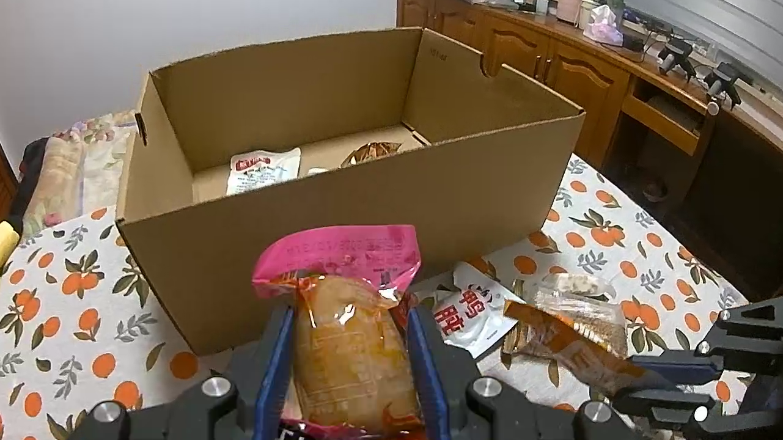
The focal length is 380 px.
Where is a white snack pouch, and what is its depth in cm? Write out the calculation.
Position in the image: (253, 169)
Opposite edges: (229, 176), (299, 160)
Size in the image = √((299 − 229)² + (176 − 160)²) = 72 px
Physical size ≈ 7.4 cm
Distance = focal length × physical size ÷ size in the image = 380 × 7.4 ÷ 72 = 39.1 cm
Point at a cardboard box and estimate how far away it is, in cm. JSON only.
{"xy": [478, 169], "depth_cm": 21.4}
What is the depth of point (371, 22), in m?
2.116
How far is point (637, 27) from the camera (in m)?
1.124
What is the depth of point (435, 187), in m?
0.207
